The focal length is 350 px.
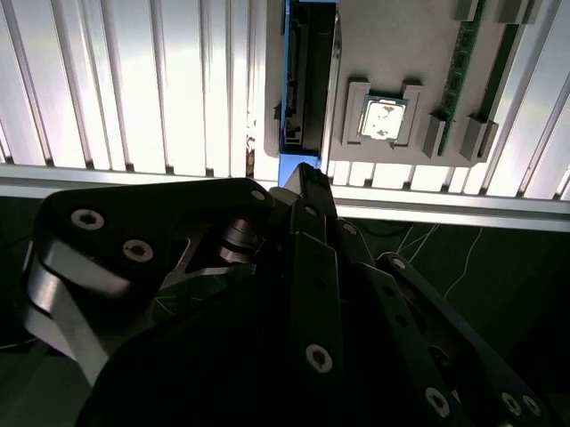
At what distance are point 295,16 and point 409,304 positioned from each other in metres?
0.124

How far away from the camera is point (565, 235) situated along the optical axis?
142.5 cm

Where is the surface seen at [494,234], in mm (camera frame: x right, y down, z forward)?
(851, 92, 1410)

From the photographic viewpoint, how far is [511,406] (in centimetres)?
7.9

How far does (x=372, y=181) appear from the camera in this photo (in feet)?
1.178

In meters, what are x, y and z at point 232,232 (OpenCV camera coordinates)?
(-0.017, 0.007, 0.113)

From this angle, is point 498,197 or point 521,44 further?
point 498,197

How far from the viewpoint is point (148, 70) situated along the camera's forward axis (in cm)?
30.8

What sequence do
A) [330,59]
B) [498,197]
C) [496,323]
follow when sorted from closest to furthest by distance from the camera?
[330,59], [498,197], [496,323]

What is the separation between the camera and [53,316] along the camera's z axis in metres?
0.080

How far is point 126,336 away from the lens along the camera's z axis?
72mm

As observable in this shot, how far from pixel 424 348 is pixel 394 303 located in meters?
0.013

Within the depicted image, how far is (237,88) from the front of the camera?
315 millimetres

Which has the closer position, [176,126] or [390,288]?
[390,288]

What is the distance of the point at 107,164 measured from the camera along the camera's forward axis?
0.350 metres

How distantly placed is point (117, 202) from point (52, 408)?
1.884 m

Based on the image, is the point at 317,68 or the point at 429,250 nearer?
the point at 317,68

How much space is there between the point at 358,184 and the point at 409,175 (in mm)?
52

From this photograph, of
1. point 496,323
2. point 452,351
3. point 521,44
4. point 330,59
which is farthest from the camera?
point 496,323

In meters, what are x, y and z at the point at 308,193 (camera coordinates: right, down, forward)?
(0.010, -0.007, 0.138)

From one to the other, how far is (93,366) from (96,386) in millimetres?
18

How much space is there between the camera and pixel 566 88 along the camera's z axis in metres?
0.311

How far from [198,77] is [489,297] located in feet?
5.581
